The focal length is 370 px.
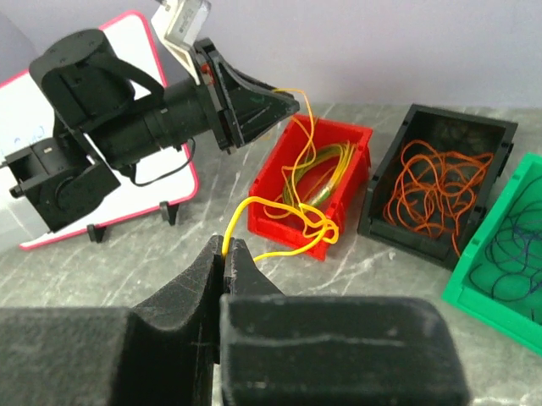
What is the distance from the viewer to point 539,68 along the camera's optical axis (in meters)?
0.482

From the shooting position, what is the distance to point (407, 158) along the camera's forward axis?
50.6 cm

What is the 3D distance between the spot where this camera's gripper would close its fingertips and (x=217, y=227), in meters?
0.438

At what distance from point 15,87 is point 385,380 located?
2.522ft

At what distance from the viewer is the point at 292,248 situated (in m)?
0.528

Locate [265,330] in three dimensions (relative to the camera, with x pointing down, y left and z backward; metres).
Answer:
(0.011, 0.001, -0.033)

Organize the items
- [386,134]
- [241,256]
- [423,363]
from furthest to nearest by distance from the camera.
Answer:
[386,134] > [241,256] > [423,363]

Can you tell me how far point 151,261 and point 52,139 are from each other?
0.991 ft

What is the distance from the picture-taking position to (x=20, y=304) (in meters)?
0.620

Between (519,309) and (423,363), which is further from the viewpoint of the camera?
(519,309)

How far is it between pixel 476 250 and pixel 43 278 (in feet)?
2.208

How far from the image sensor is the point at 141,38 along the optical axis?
53.9cm

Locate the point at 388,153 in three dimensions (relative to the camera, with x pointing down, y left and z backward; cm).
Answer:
(-6.2, -14.5, -46.8)

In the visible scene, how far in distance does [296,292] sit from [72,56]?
373mm

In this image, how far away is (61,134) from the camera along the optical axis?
32.3cm

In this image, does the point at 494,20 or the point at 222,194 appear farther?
the point at 222,194

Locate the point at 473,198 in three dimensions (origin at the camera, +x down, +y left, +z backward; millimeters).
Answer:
(-5, -236, -446)

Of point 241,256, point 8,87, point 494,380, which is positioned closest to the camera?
point 241,256

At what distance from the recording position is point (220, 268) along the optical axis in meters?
0.113

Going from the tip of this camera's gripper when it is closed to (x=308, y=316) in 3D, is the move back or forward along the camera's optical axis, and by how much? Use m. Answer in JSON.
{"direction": "back", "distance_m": 0.115}

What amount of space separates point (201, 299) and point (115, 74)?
27.5cm

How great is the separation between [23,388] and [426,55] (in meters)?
0.579

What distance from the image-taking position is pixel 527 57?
47.5 centimetres

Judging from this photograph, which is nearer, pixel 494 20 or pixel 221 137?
pixel 221 137

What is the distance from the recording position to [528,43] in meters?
0.460

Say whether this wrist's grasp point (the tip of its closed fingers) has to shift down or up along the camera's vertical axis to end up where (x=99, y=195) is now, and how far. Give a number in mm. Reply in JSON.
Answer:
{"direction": "up", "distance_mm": 25}

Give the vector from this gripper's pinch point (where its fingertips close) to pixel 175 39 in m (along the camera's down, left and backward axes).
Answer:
(-0.155, 0.063, -0.152)
